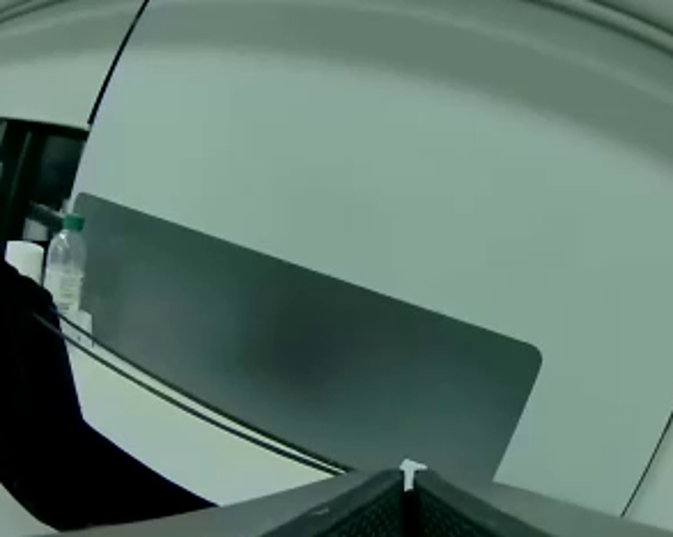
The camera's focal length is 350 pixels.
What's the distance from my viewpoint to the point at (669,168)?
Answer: 50.8 cm.
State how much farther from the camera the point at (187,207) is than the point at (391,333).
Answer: 43.7 cm.
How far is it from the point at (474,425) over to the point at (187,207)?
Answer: 79.0 cm.
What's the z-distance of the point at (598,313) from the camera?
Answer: 54.9 cm.
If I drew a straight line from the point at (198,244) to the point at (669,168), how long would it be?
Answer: 88.9 cm.
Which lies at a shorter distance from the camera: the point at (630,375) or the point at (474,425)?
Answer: The point at (474,425).
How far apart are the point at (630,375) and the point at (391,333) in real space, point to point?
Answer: 54.0 cm.
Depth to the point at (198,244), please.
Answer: 50.5 cm.
